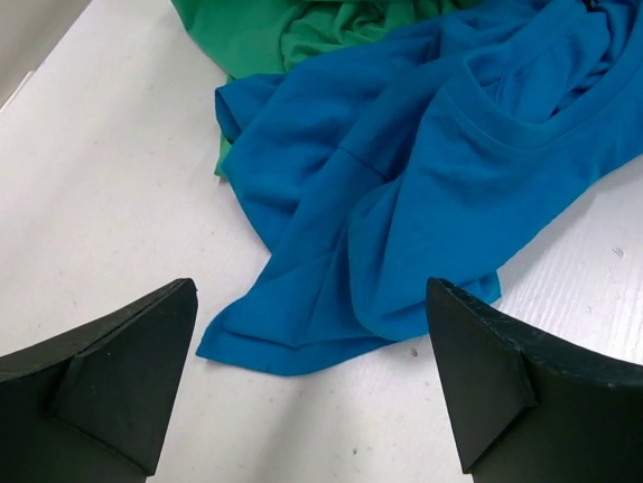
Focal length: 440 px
Operator: Taking depth into account, what's the distance between the point at (242,343) and the point at (16,347)? [millimeters]
Robot: Best guess: 193 mm.
Operator: Checking: how far is the point at (492,64) from my camera right now? [millimeters]
Robot: It's roughly 259 mm from the lens.
Operator: Can you tell if the point at (16,347) is closer to the camera than the point at (242,343)? Write 1 for yes and 0 for no.
Robot: 0
Operator: Compute the depth of the point at (327,29) in camera coordinates. [millimeters]
Robot: Roughly 368 mm from the viewpoint.
Operator: Next: the point at (630,258) or the point at (95,47), which is closer to the camera?
Robot: I'd say the point at (630,258).
Operator: What's the distance to the point at (184,352) from the camera position? [millimeters]
Robot: Depth: 139 mm.
Operator: Distance of the point at (327,29) relative to the point at (630,258)? [millimeters]
Robot: Around 284 mm.
